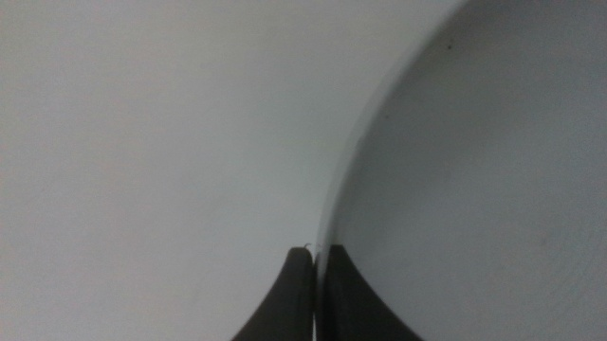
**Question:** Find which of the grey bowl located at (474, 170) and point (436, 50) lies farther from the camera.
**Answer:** Point (436, 50)

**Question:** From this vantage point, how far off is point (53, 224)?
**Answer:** Approx. 18.6 centimetres

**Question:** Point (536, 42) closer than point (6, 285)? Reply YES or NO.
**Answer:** YES

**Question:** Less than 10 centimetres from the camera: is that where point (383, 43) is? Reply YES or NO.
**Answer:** NO

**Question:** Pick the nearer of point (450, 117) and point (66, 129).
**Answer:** Point (450, 117)

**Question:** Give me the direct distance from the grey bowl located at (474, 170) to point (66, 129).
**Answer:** Approx. 16.2 centimetres

